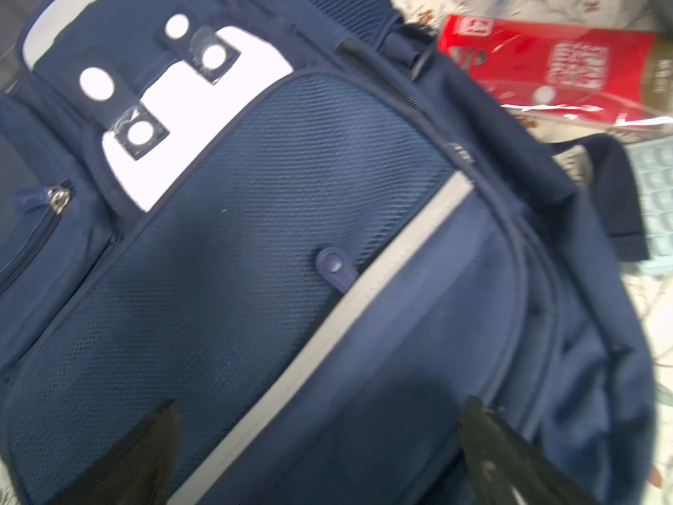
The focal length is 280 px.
(1) Can you tell how far the student bag at (263, 197) is from the camera?
A: 13.2 cm
B: 24.2 cm
C: 44.2 cm
Solution: A
(2) Give an estimate of the distance between point (451, 195) and the student bag at (263, 197).
A: 8.3 cm
B: 4.6 cm
C: 26.9 cm
D: 14.9 cm
Solution: A
(3) Range to point (472, 418)?
A: 5.2 cm
B: 8.9 cm
Solution: B
